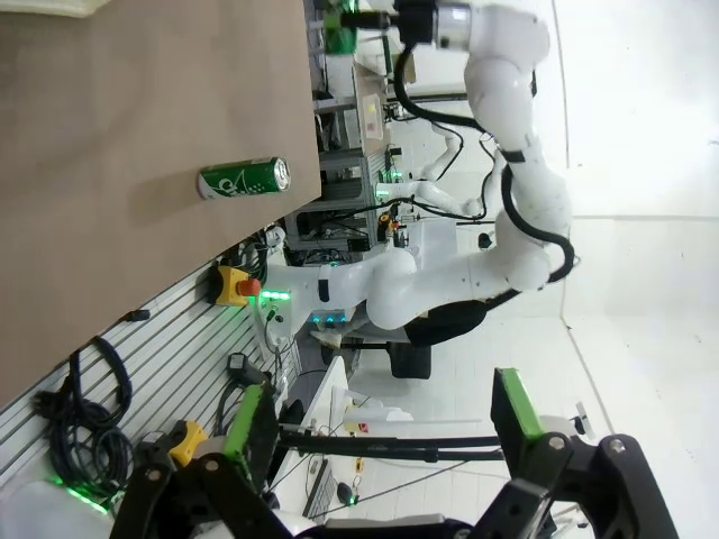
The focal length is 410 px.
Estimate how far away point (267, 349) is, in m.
1.051
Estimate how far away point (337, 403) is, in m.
1.271
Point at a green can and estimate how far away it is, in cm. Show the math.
Pixel: (255, 176)
Opposite edges: (242, 161), (245, 195)
Size in pixels = sqrt((245 - 242)^2 + (195 - 161)^2) = 34 px
Physical size: about 4.9 cm
Distance from the camera = focal length * physical size / size in pixels = 410 * 4.9 / 34 = 59.1 cm
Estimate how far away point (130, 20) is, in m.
0.381
